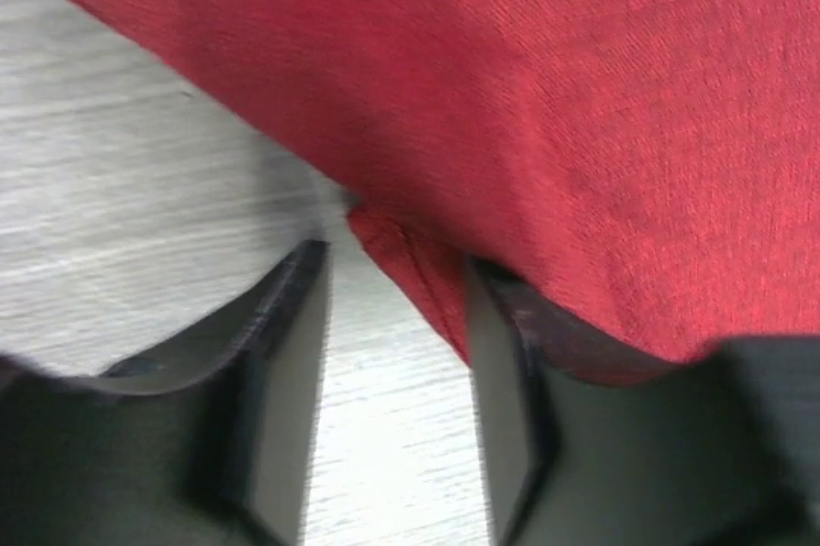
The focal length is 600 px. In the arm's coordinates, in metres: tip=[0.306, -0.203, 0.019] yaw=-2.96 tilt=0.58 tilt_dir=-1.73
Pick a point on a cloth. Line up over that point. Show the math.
Cloth: at (582, 52)
Going straight down, the gripper lands at: (391, 256)
Error right in the image ≈ 0.049 m
Error up in the image ≈ 0.050 m
Image right, in the arm's axes = (cos(yaw), sin(yaw)) = (cos(-2.96), sin(-2.96)) = (-0.984, -0.181)
Image up, in the arm's axes = (-sin(yaw), cos(yaw)) = (0.181, -0.984)
Move = error right × image right + error up × image up = 0.049 × (-0.984, -0.181) + 0.050 × (0.181, -0.984) = (-0.039, -0.058) m
Target = tip + move = (0.306, -0.203) + (-0.039, -0.058) = (0.267, -0.261) m
Distance to move = √((-0.039)² + (-0.058)²) = 0.070 m
Lined up to begin with (within 0.02 m)? 0.070 ≥ 0.02, so no
